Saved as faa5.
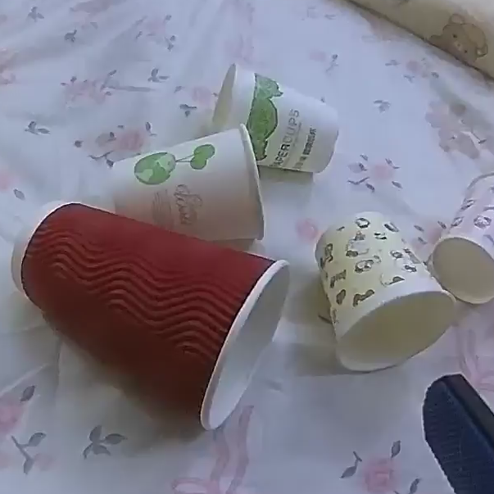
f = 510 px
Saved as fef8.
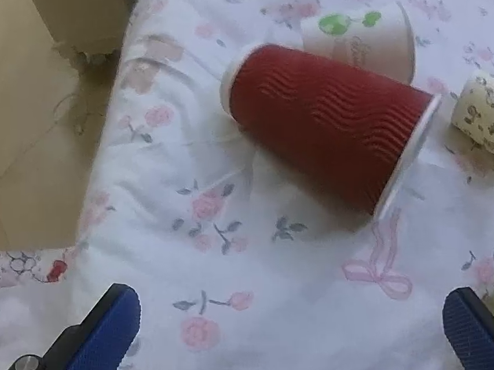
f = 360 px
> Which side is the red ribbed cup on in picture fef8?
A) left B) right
B) right
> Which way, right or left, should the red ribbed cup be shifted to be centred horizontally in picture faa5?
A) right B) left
A) right
